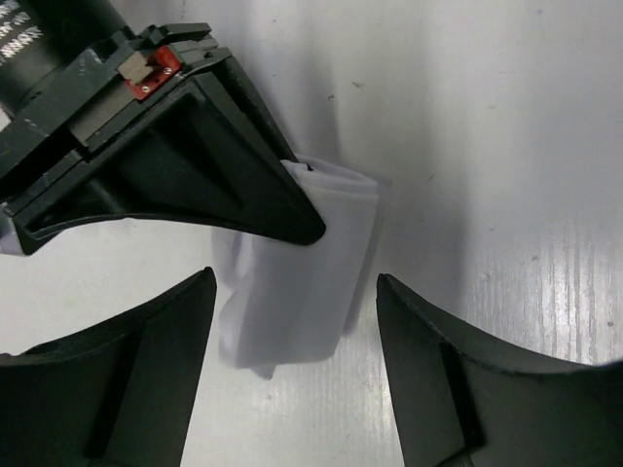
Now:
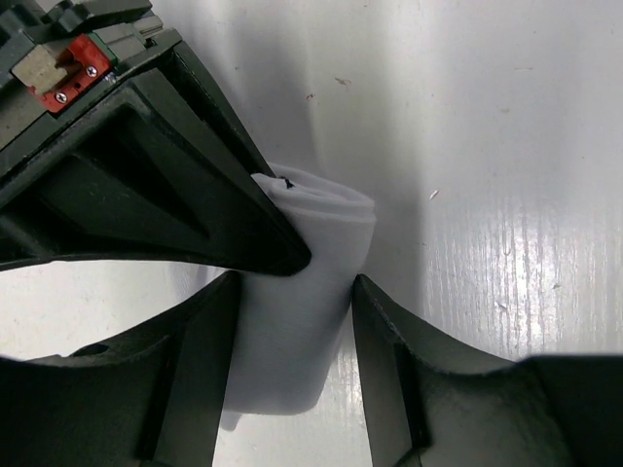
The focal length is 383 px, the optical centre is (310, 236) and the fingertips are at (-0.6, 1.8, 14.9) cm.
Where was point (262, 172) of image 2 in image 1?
[288, 159]
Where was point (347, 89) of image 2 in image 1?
[361, 91]
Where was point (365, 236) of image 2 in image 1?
[370, 211]
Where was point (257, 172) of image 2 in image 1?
[285, 159]
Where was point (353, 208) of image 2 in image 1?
[360, 187]
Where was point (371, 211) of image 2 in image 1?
[375, 190]
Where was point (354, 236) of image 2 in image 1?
[361, 211]
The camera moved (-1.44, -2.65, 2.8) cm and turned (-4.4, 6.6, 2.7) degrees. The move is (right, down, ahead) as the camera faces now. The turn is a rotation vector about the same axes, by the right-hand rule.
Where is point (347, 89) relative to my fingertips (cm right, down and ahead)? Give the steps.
In image 1: (361, 91)
Lens distortion: small
Without the rotation = (361, 91) rotated by (4.4, -6.6, -2.7) degrees = (310, 56)
Disparity in x = 310 − 347 = -37 px
Pixels from centre = 310 − 310 = 0 px
Depth = (focal length × move right − pixels from centre × move ahead) ÷ disparity = (383 × (-1.44) − 0 × 2.8) ÷ (-37) = (-551.52 − 0) ÷ (-37) = -551.52 ÷ (-37) = 14.9 cm
Right of the camera = (x − centre x) × depth ÷ focal length = (347 − 310) × 14.9 ÷ 383 = 1.4 cm
Down from the camera = (y − centre y) × depth ÷ focal length = (89 − 236) × 14.9 ÷ 383 = -5.7 cm
Offset = (right, down, depth) − fingertips = (1.4, -5.7, 14.9) − (-0.6, 1.8, 14.9) = (2.0, -7.5, 0.0) cm
Would closing now pinch that exact spot? no
